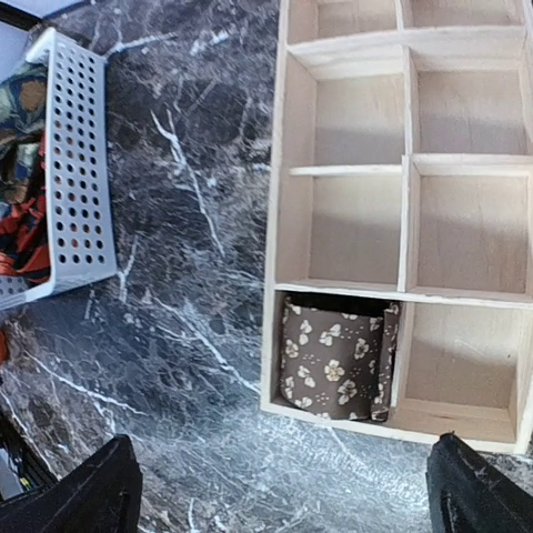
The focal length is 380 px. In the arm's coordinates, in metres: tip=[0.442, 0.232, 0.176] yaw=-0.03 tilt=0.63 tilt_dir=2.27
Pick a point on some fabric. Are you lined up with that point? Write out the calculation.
Fabric: pixel (331, 347)
Where the gripper would land if lowered vertically: (376, 366)
Gap right in the picture ≈ -0.022 m
Gap up in the picture ≈ 0.011 m
Picture right, in the arm's axes = (cos(yaw), sin(yaw)) = (cos(-0.03), sin(-0.03)) = (1.000, -0.030)
Picture up, in the arm's axes = (-sin(yaw), cos(yaw)) = (0.030, 1.000)
Move = gap right · picture right + gap up · picture up = -0.022 · (1.000, -0.030) + 0.011 · (0.030, 1.000) = (-0.022, 0.012) m
Target = tip + move = (0.442, 0.232) + (-0.022, 0.012) = (0.420, 0.244) m
Length of the move = √((-0.022)² + 0.012²) = 0.025 m
Lined up (within 0.02 m)? 0.025 ≥ 0.02, so no
